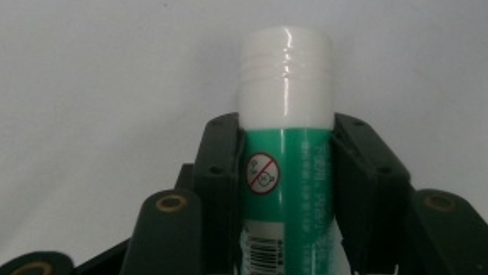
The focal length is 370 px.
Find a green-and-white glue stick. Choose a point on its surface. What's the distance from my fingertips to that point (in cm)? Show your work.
Where the fingertips would meet: pixel (281, 145), depth ≈ 11.2 cm
Green-and-white glue stick: pixel (285, 111), depth ≈ 8.0 cm
Ahead = object depth - fingertip depth = 8.0 - 11.2 = -3.2 cm
Right of the fingertips ≈ -0.2 cm
Down from the fingertips ≈ -0.9 cm
Distance = √(ahead² + right² + down²) = √((-3.2)² + (-0.2)² + (-0.9)²) = 3.3 cm
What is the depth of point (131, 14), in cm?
12.6
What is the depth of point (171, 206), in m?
0.069
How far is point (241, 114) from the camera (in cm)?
8.9
